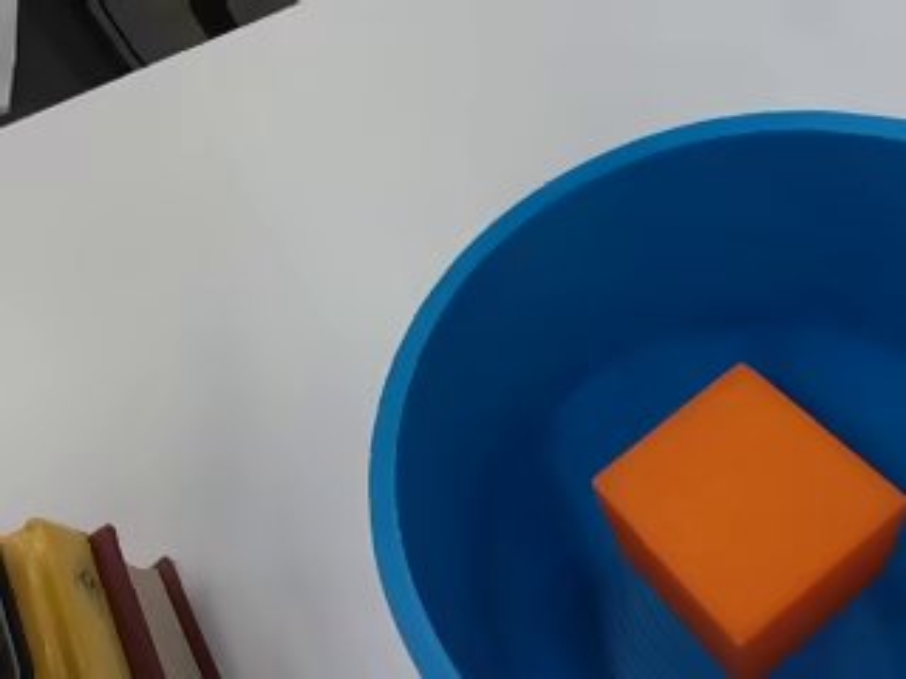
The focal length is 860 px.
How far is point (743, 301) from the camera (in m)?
0.26
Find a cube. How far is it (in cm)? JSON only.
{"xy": [748, 510], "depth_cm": 21.2}
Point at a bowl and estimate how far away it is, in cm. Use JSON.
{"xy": [426, 355], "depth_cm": 20.9}
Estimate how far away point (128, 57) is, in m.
1.29
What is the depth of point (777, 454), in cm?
21.8
